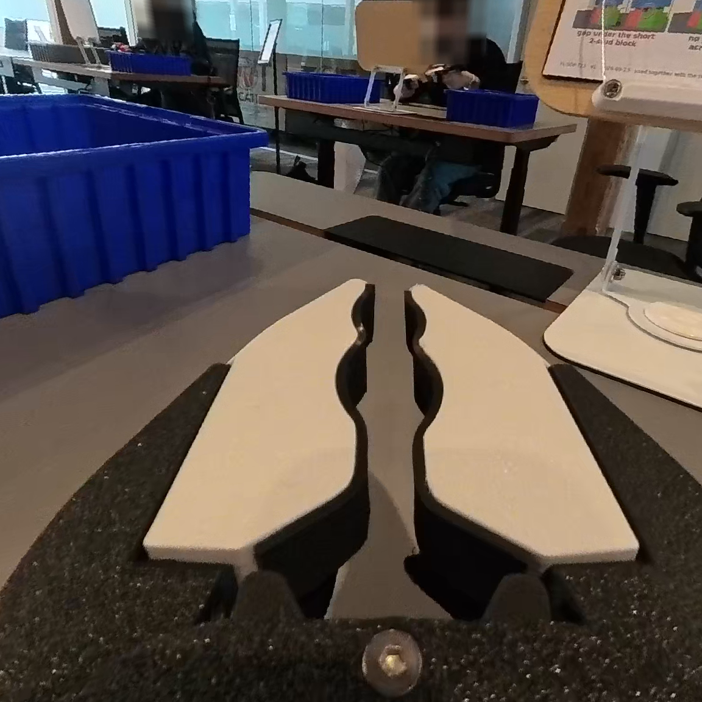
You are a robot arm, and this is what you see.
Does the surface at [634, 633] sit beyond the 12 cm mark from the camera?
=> no
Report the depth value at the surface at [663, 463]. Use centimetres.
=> 7.1 cm.
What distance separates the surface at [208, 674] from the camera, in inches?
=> 2.0 in.
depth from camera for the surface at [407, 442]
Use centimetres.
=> The depth is 25.1 cm.
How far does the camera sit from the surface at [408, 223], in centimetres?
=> 58.4 cm.
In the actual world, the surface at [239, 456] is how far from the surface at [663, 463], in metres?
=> ~0.065 m
